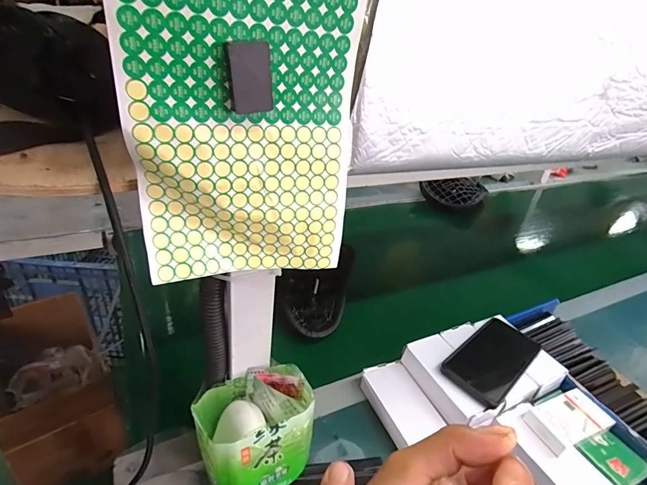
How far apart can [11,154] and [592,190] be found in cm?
259.5

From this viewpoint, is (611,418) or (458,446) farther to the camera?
(611,418)

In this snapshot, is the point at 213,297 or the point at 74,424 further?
the point at 74,424

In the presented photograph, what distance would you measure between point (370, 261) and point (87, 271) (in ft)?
3.069

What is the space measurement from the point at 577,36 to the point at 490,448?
436mm

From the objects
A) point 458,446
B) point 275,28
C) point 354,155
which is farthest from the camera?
point 354,155

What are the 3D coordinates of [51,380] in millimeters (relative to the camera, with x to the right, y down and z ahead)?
(-795, 402, 1077)

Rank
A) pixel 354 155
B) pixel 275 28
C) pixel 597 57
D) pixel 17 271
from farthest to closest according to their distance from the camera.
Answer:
pixel 17 271 → pixel 597 57 → pixel 354 155 → pixel 275 28

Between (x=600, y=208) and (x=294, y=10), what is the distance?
2.503m

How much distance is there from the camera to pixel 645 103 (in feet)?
1.601

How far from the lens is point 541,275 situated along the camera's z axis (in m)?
1.067

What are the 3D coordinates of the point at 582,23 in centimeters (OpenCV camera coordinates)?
(27.3, -23.1, 39.8)

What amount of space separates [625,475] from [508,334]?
0.198 meters

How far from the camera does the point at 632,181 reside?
2.098 metres

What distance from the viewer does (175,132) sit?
22.4cm

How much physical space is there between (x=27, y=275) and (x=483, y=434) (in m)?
1.497

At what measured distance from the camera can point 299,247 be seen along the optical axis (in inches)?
11.73

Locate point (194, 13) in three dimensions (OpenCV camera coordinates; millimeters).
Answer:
(-70, -124, 201)

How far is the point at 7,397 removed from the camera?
1002mm

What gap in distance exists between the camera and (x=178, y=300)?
3.115 ft

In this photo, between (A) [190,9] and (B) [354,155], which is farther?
(B) [354,155]

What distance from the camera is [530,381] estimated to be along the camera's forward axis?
1.661 feet

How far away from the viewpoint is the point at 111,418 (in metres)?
0.998
